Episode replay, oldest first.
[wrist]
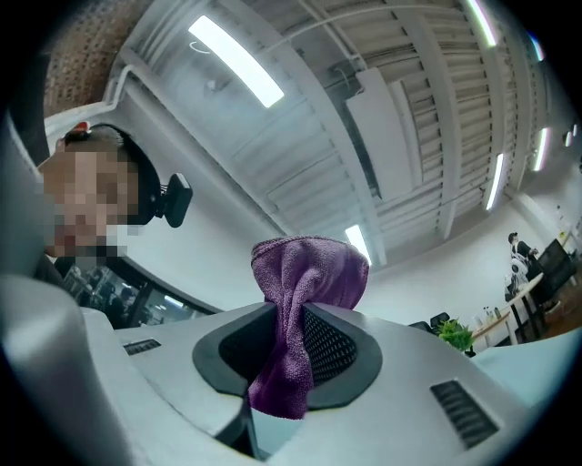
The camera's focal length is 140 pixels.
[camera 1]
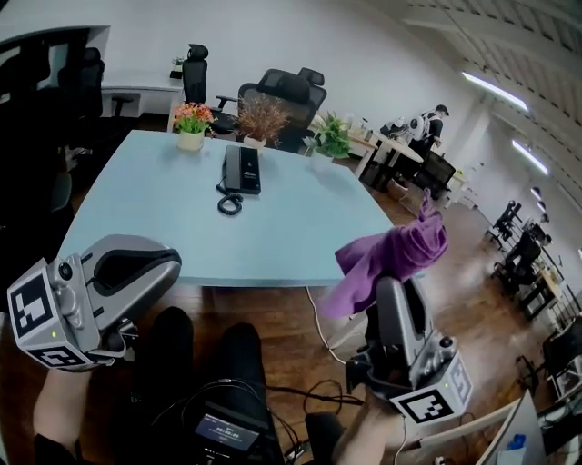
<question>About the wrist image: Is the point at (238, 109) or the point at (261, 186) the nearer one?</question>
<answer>The point at (238, 109)</answer>
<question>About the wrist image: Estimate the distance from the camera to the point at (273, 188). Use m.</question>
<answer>2.43 m</answer>
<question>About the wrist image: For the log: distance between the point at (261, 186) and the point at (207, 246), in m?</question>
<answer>1.39 m</answer>
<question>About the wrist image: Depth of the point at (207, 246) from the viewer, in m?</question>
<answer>1.97 m</answer>
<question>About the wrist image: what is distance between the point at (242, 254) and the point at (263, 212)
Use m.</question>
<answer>0.95 m</answer>
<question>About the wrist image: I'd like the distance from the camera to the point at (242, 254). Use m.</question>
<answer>2.50 m</answer>
